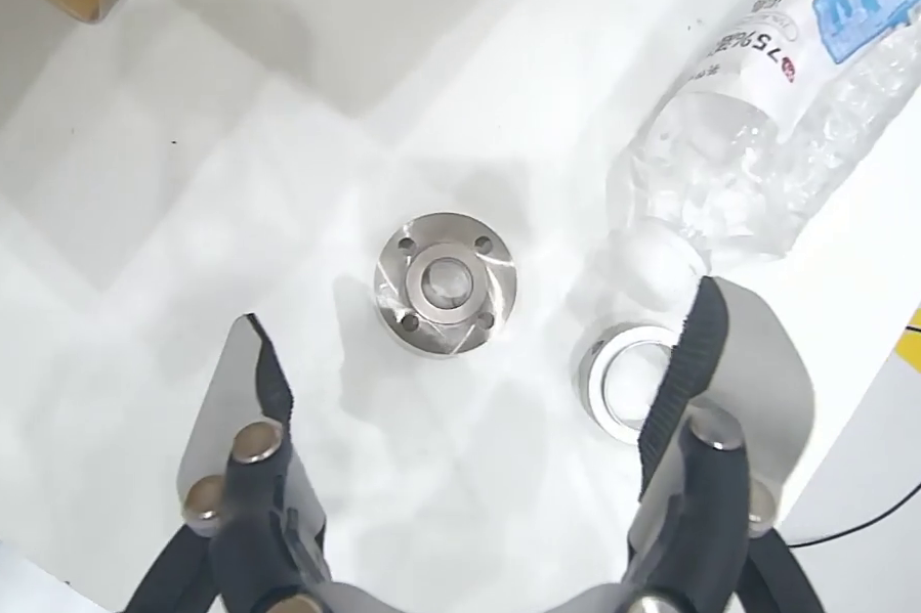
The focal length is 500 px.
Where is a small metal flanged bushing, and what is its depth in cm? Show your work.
Position in the image: (445, 276)
Edge pixels: (445, 213), (445, 355)
Size in the image = 355 - 213 = 142 px
Real size ≈ 5.6 cm
Distance from the camera = focal length · real size / size in the image = 500 · 5.6 / 142 = 19.7 cm
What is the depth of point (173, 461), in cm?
19.2
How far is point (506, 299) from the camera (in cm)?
20.3
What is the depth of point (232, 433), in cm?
8.8
